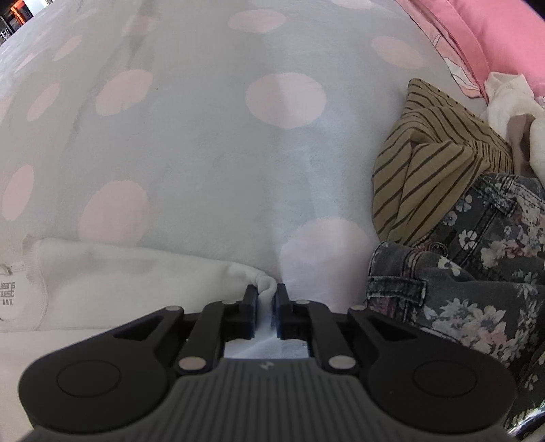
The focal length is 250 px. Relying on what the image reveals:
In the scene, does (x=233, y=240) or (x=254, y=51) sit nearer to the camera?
(x=233, y=240)

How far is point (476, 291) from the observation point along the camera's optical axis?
98 mm

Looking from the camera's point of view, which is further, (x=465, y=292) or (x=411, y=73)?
(x=411, y=73)

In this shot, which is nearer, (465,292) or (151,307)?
(465,292)

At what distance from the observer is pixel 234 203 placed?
0.18 m

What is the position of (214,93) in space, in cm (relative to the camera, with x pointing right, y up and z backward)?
(-5.0, 12.4, -20.7)

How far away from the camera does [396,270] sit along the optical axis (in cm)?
13.3

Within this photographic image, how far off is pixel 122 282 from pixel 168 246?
0.155 ft

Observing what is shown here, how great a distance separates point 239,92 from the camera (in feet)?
0.68

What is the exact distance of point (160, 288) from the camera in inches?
6.49

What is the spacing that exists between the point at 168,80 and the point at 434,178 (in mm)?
255

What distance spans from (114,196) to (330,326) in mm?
193

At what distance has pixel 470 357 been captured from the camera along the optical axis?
4.7cm

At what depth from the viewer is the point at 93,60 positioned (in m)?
0.23

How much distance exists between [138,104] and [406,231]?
0.26 m

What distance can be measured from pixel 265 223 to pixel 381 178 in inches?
3.62

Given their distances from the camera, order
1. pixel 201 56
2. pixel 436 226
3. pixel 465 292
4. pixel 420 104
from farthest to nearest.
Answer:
pixel 201 56, pixel 420 104, pixel 436 226, pixel 465 292

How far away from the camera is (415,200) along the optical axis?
0.503 feet

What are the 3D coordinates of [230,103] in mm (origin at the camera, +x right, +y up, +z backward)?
(-34, 110, -203)

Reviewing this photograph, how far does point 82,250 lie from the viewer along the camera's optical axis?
6.41 inches

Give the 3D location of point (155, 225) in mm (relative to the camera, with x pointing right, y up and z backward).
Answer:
(-86, 2, -179)

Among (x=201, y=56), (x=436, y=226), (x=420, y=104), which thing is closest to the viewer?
(x=436, y=226)

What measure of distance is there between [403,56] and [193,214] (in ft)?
0.99
